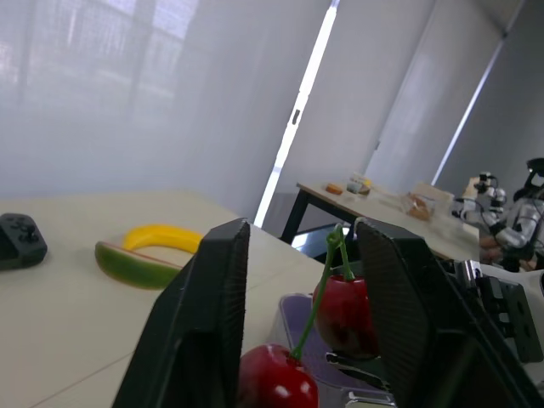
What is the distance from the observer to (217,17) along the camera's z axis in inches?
34.82

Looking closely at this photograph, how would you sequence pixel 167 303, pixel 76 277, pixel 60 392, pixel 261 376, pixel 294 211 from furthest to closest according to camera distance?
pixel 294 211, pixel 76 277, pixel 60 392, pixel 261 376, pixel 167 303

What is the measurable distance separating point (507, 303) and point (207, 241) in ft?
0.649

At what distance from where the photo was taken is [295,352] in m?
0.099

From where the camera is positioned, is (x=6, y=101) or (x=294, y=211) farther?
(x=294, y=211)

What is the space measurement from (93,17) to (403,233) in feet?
2.520

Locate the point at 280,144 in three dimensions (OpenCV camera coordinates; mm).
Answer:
(31, -238, 1388)

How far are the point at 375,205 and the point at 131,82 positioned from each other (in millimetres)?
1191

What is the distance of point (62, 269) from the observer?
1.423 ft

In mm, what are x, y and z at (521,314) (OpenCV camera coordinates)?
(142, 65, 189)

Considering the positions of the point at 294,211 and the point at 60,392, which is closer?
the point at 60,392

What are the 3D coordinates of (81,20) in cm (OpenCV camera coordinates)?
(-36.3, -34.1, 62.5)

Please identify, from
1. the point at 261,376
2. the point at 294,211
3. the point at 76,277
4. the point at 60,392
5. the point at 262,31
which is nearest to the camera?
the point at 261,376

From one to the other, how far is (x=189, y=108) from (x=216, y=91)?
10.9 centimetres

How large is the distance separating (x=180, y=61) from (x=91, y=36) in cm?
23.5

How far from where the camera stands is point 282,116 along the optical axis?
1.320 metres

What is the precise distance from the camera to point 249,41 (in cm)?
100.9

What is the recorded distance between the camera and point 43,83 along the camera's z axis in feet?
2.027

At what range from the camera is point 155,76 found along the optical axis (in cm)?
80.8

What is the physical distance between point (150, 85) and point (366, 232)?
2.755 ft

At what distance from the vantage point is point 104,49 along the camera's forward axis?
2.240ft

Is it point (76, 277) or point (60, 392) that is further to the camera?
point (76, 277)

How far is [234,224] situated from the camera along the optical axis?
87mm
